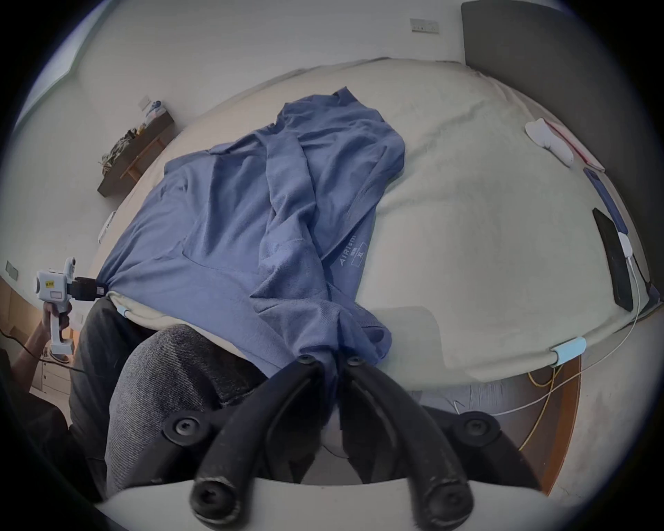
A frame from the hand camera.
Question: 100 millimeters: is the surface at 390,134 farther than that from the camera?
[1] Yes
[2] No
Answer: 1

Question: Taking the surface at 357,173 as the reference, how far behind it is the surface at 387,119 in depth?
[1] 65 millimeters
[2] 35 millimeters
[3] 18 millimeters
[4] 10 millimeters
Answer: 1

Question: Is the surface at 367,369 less than 50 millimeters out from the lens?
[1] No
[2] Yes
Answer: 1

Question: Can you tell if the surface at 301,174 is more than 140 millimeters away from the camera?
[1] Yes
[2] No
Answer: 1

Question: Which has more distance from the camera: the surface at 414,408 or the surface at 396,315?
[1] the surface at 414,408
[2] the surface at 396,315
Answer: 2

